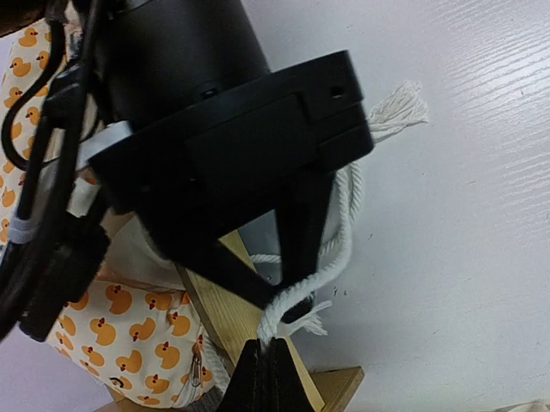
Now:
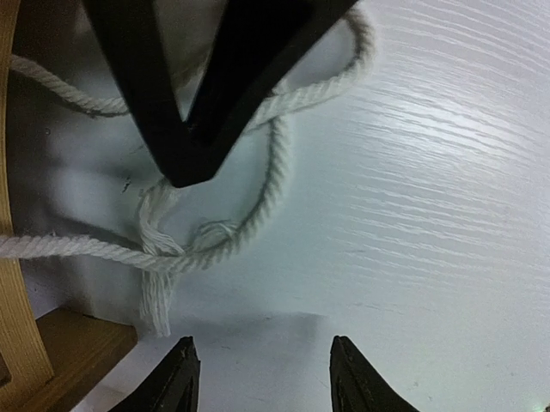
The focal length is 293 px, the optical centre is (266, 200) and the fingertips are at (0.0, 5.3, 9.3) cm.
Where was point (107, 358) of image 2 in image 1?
[351, 386]
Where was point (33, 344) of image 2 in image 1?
[314, 391]
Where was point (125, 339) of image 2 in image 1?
[357, 374]
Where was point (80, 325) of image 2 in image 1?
[326, 377]
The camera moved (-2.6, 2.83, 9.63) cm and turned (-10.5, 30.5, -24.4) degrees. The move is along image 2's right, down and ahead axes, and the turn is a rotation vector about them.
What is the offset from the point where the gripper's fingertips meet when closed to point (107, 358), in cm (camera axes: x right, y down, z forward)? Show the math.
In image 1: (351, 386)
Lens distortion: too large to triangulate
Depth by eye ≈ 10.6 cm
Right of the camera ≈ -7.2 cm
Down from the camera ≈ 7.2 cm
From the fingertips = (right, down, depth) - fingertips = (-7.2, 7.2, 10.6) - (0.0, 5.3, 9.3) = (-7.2, 1.9, 1.3) cm
Is that point where the fingertips would close? no
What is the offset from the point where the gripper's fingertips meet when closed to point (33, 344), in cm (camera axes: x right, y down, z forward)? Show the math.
In image 1: (314, 391)
Lens distortion: too large to triangulate
Depth by eye ≈ 7.7 cm
Right of the camera ≈ -8.9 cm
Down from the camera ≈ 5.5 cm
From the fingertips = (right, down, depth) - fingertips = (-8.9, 5.5, 7.7) - (0.0, 5.3, 9.3) = (-8.9, 0.2, -1.6) cm
Is that point where the fingertips would close? no
